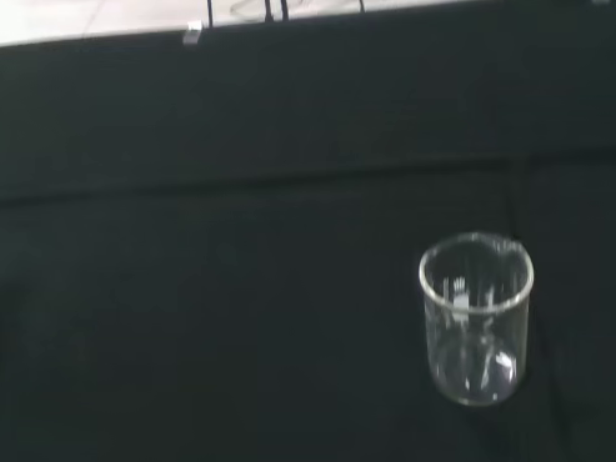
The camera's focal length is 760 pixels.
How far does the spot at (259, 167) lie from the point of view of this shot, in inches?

It's roughly 28.6 in from the lens.

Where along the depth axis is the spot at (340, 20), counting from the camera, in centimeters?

I'd say 93.2 cm.

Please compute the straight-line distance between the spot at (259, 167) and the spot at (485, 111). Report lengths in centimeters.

23.3 cm or so.

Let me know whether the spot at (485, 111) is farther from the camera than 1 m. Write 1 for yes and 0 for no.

0

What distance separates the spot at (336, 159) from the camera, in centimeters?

Approximately 72.2 cm.

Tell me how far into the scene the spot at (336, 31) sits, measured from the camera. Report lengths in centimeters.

The spot at (336, 31) sits about 91.1 cm away.

